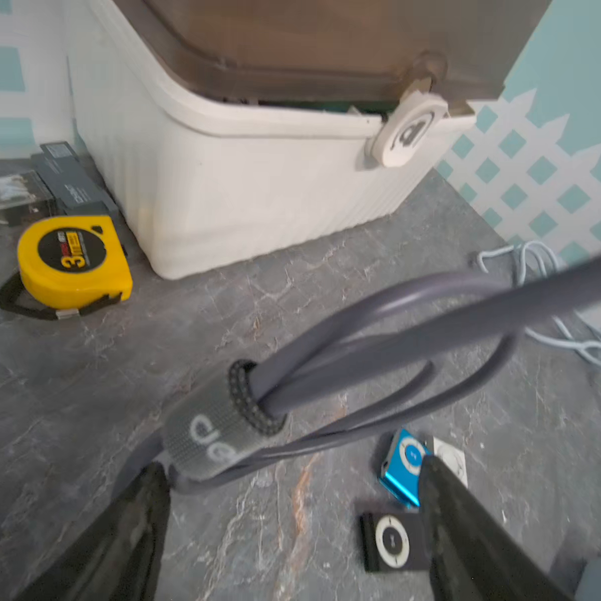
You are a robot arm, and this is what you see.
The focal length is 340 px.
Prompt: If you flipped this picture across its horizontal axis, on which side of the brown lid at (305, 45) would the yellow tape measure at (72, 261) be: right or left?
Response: Left

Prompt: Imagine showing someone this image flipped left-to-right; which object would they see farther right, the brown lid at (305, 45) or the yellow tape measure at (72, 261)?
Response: The yellow tape measure

